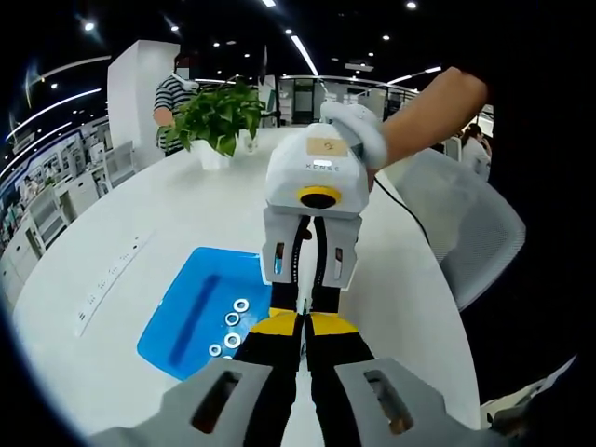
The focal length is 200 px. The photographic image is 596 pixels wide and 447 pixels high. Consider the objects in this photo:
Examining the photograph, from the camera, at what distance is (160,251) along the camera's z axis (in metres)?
0.30

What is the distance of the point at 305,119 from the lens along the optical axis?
534.4cm

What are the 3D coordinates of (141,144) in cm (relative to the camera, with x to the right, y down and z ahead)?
(-231.3, -113.9, 194.7)

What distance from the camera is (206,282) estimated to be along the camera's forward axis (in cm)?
24.7

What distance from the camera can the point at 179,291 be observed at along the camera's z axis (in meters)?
0.19

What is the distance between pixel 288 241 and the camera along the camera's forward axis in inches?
6.48

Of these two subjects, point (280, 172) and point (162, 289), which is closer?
point (280, 172)

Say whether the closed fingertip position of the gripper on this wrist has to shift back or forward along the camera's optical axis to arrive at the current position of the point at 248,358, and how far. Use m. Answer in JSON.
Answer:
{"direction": "back", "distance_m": 0.056}

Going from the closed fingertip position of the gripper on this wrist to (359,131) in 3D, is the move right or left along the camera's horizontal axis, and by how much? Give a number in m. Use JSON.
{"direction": "right", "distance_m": 0.034}

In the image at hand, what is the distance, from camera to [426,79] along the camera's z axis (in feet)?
11.81

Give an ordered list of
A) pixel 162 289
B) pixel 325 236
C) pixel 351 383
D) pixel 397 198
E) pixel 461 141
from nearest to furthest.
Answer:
1. pixel 351 383
2. pixel 325 236
3. pixel 162 289
4. pixel 397 198
5. pixel 461 141

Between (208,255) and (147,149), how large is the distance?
3.01 meters

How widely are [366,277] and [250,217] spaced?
0.26 meters

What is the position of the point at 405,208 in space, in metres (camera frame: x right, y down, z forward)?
(0.261, -0.040, 0.445)

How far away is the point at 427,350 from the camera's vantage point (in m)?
0.16

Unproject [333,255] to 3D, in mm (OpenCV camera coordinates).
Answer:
(27, 26, 161)

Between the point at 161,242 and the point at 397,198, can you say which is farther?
the point at 397,198

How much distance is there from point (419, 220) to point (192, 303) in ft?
1.57

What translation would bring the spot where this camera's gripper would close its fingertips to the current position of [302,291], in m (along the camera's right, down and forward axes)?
(-0.003, 0.033, 0.138)

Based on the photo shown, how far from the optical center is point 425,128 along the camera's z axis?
183mm

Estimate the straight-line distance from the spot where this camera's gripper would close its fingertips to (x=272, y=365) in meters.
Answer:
0.06

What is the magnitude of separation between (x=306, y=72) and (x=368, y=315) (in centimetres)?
618.6

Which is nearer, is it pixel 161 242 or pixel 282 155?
pixel 282 155

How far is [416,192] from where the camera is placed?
0.45m

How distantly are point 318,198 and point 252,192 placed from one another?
0.41 meters

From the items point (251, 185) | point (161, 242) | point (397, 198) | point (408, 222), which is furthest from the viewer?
point (251, 185)

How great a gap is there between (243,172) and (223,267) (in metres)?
0.46
